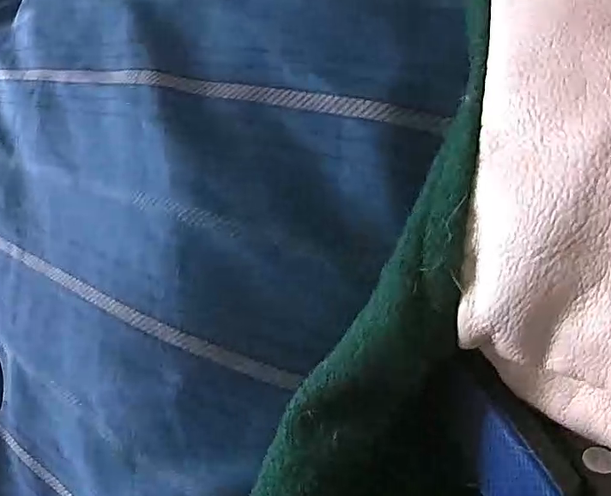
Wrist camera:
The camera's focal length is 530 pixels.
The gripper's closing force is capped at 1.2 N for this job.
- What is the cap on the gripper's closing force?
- 1.2 N
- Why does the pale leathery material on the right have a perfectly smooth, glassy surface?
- It doesn't; its surface is grained and wrinkled.
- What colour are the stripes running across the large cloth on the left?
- The stripes are a pale greyish white.
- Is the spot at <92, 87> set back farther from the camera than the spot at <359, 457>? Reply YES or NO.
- YES
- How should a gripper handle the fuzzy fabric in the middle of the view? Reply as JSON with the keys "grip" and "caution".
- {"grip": "pinch a fold of the fabric gently", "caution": "avoid snagging or pulling out loose fibres"}
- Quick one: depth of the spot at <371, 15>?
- 11.6 centimetres
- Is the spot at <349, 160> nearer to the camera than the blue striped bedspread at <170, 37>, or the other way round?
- The spot at <349, 160>
